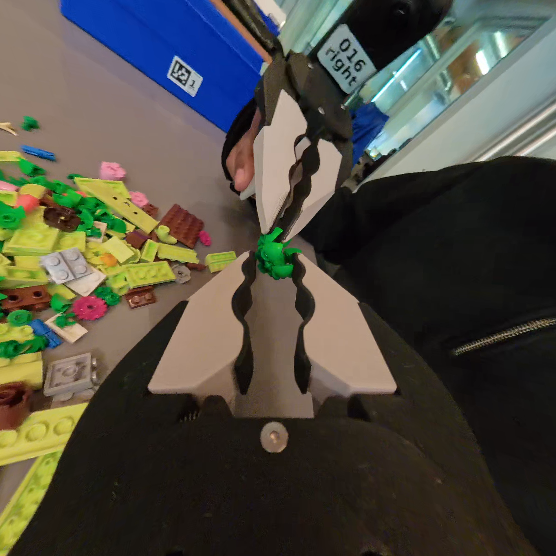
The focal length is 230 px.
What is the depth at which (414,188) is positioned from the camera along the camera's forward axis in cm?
33.2

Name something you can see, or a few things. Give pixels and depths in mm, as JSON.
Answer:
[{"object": "smooth grey table", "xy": [126, 126], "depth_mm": 243}]

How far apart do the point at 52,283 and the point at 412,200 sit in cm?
38.5

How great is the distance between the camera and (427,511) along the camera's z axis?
41 millimetres

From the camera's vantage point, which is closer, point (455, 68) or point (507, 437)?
point (507, 437)

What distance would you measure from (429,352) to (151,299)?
0.248m

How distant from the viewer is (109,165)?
185 mm

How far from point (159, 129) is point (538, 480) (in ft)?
1.485

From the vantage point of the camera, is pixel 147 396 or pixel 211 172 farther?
pixel 211 172

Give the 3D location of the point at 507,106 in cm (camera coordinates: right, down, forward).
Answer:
(219.6, -164.1, 223.5)

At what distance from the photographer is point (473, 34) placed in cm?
274.2

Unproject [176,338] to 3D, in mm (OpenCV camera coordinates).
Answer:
(-34, 20, 78)

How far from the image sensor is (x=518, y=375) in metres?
0.180

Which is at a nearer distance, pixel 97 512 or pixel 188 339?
pixel 97 512

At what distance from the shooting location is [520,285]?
8.01 inches

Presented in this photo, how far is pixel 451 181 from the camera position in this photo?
29.9 centimetres

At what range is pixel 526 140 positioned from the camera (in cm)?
221.7

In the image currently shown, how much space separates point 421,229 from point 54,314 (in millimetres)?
347
